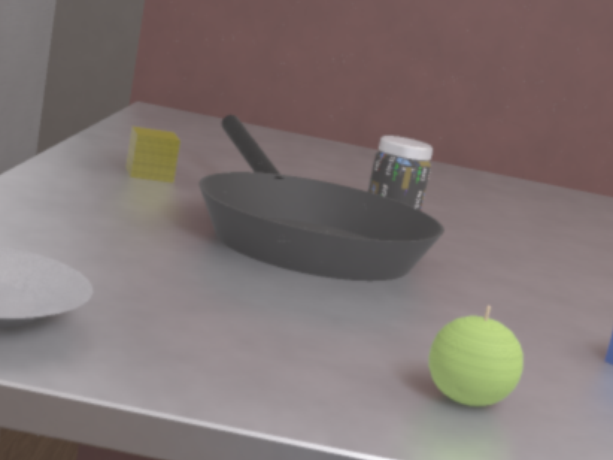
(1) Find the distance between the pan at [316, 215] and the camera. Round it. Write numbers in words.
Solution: One hundred twenty-three centimetres
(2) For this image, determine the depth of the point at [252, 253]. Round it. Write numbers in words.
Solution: One hundred six centimetres
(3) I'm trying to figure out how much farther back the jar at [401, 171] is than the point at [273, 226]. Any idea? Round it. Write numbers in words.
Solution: Twenty-five centimetres
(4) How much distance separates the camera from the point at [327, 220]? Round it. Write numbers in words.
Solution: One hundred twenty-three centimetres
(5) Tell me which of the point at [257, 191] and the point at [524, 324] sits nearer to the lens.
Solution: The point at [524, 324]
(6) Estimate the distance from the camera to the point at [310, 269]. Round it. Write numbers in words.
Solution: One hundred four centimetres
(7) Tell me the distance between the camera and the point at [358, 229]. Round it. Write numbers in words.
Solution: One hundred twenty-two centimetres
